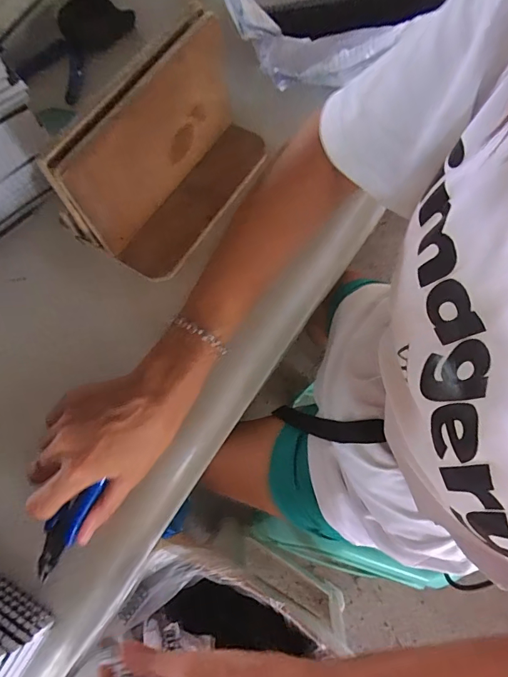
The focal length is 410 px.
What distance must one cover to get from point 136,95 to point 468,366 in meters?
0.31

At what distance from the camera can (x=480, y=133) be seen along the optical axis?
9.01 inches

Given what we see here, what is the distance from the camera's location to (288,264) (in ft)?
1.16

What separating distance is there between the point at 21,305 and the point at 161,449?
20.0 cm

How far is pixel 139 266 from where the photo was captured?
0.40 m

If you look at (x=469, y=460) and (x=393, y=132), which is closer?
(x=469, y=460)

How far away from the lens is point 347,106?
30.0cm

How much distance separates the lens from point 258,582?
0.39m

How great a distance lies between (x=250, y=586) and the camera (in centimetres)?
38.5

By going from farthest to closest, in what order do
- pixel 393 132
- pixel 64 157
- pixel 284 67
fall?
pixel 284 67, pixel 64 157, pixel 393 132

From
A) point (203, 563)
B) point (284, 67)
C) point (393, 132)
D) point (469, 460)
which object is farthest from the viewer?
point (284, 67)

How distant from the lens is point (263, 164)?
44.6 cm

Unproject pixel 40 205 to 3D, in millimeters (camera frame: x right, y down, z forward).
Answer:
(-216, -133, 433)

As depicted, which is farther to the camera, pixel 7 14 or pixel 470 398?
pixel 7 14

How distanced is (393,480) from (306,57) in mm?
432

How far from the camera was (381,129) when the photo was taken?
0.28 metres

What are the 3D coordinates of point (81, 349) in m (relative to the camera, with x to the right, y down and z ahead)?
(-0.164, 0.011, 0.398)

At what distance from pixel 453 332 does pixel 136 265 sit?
0.928 ft

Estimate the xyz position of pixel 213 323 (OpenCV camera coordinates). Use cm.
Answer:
(-3.1, -1.1, 31.8)

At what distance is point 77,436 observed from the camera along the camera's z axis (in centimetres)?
29.2

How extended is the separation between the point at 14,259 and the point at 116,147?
0.16 m

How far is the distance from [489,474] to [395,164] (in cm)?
20.8

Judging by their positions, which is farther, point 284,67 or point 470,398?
point 284,67
